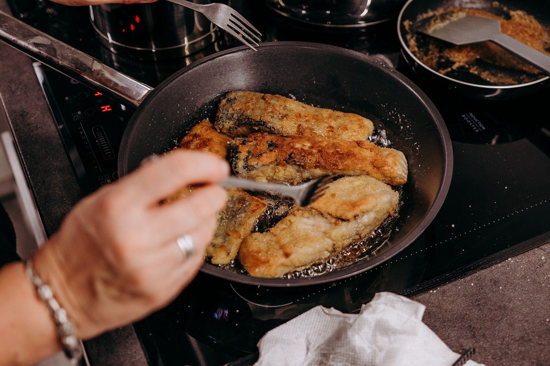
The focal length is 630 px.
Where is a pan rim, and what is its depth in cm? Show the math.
Location: (354, 266)
Endpoints: (123, 137), (448, 187)
Size in the image = √((448 − 123)² + (187 − 137)²) = 329 px
True size ≈ 26.1 cm
Distance from the camera = focal length × true size ÷ size in the image = 630 × 26.1 ÷ 329 = 50.0 cm
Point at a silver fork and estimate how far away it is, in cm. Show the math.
Location: (283, 188)
Endpoints: (217, 184), (327, 187)
Size in the image = √((327 − 217)² + (187 − 184)²) = 110 px
True size ≈ 8.8 cm
Distance from the camera = focal length × true size ÷ size in the image = 630 × 8.8 ÷ 110 = 50.4 cm
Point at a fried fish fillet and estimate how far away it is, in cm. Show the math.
Location: (314, 158)
Endpoints: (230, 153), (405, 163)
Size in the image = √((405 − 230)² + (163 − 153)²) = 175 px
True size ≈ 16.2 cm
Distance from the camera = focal length × true size ÷ size in the image = 630 × 16.2 ÷ 175 = 58.3 cm
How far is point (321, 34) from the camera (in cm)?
71.4
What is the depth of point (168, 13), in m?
0.630
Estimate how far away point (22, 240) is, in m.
0.550
